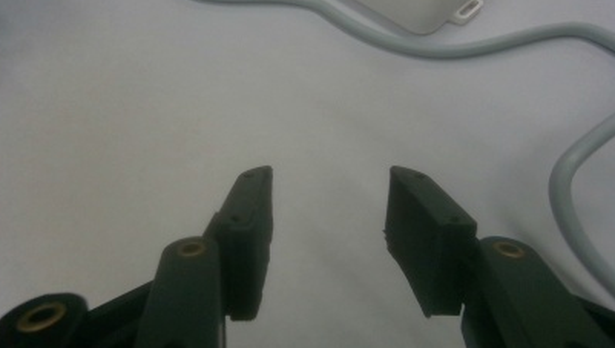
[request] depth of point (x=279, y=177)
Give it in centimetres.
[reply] 17.2
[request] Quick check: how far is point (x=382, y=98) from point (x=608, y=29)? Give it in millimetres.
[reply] 137
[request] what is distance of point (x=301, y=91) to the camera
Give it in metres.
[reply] 0.194
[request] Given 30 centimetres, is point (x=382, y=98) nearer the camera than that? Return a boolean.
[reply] True
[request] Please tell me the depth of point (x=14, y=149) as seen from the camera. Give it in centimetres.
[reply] 19.6
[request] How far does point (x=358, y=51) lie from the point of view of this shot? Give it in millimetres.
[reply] 203
